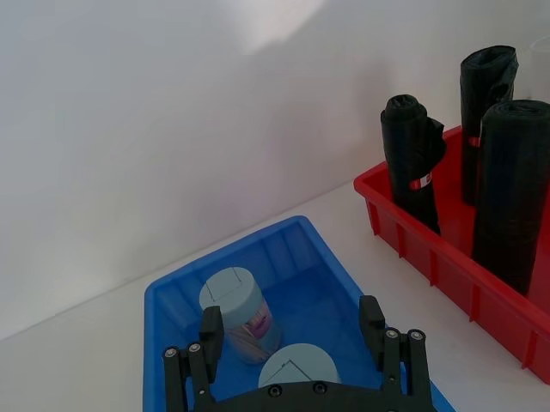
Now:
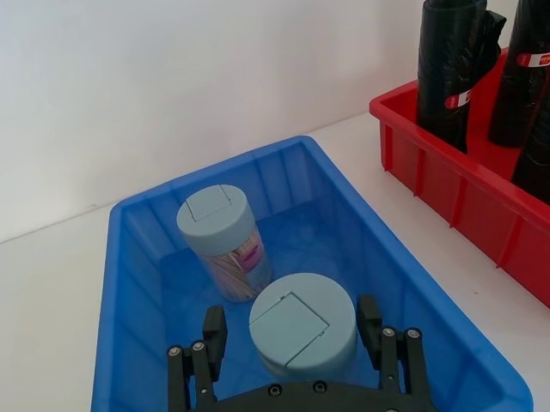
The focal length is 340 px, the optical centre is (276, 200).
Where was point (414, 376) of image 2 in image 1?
on the gripper
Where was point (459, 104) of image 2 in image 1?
[422, 185]
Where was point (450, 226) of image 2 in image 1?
[431, 284]
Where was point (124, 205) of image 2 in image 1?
[155, 286]
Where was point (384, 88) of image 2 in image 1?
[372, 158]
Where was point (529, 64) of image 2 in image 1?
[477, 145]
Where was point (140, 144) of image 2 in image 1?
[165, 225]
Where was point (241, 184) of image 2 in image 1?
[250, 263]
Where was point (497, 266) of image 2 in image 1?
[470, 320]
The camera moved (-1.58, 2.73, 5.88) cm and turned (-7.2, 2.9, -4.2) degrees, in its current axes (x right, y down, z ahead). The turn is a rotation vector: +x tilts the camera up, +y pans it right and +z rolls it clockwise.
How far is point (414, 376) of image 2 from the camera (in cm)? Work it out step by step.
Same point in image 1: it moves with the camera, so can't triangulate
Estimated depth ≈ 13.0 cm
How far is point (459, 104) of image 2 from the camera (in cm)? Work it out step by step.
Same point in image 1: (422, 185)
Lens distortion: small
With the camera's turn undone = (422, 185) rotated by (7.2, -2.9, 4.2) degrees = (406, 153)
Shift in x = 406 − 459 = -53 px
Pixels from centre = 406 − 276 = 130 px
Depth = (focal length × move right − pixels from centre × move ahead) ÷ shift = (340 × (-1.58) − 130 × 5.88) ÷ (-53) = (-537.2 − 764.4) ÷ (-53) = -1301.6 ÷ (-53) = 24.6 cm
